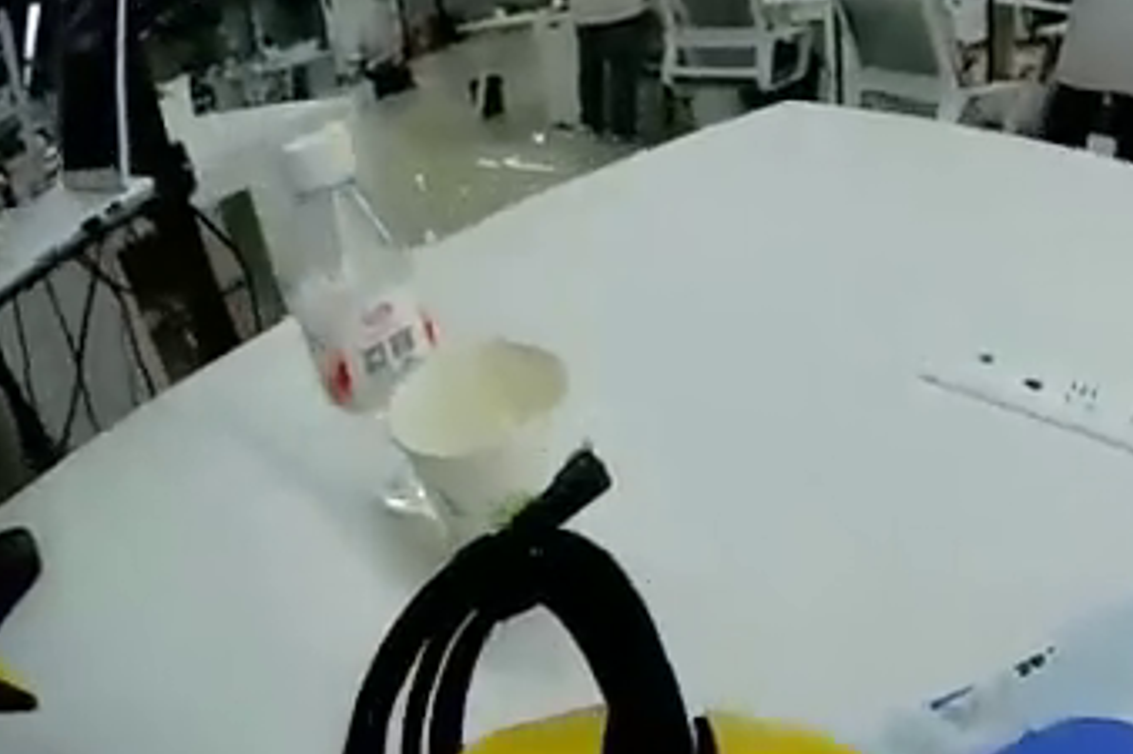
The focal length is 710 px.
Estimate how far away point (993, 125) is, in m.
2.00
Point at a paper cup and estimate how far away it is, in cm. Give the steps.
Location: (470, 413)
Edges: (417, 471), (565, 372)
Size in pixels = √((565 − 417)² + (471 − 372)²) = 178 px
Actual size ≈ 6.4 cm
Distance = focal length × actual size ÷ size in pixels = 710 × 6.4 ÷ 178 = 25.5 cm
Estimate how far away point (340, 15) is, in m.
4.50
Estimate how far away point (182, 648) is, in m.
0.26
